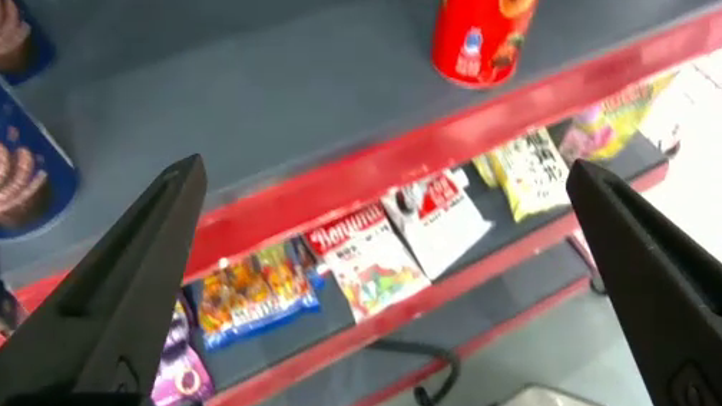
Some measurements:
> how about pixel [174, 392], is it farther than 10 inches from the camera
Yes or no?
Yes
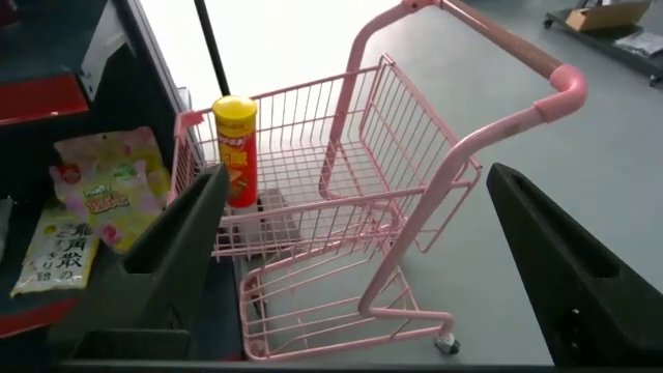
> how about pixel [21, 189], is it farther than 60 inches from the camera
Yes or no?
No
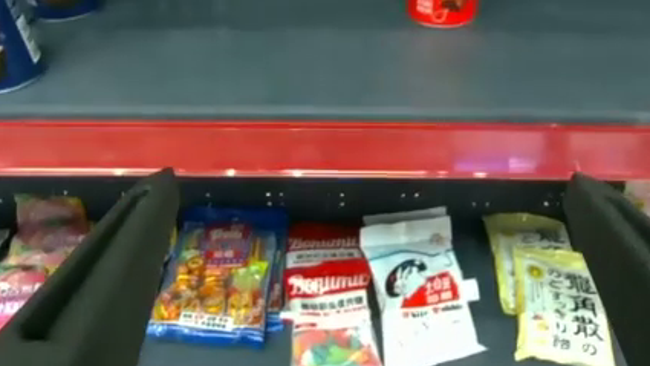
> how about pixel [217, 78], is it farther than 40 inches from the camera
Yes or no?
No
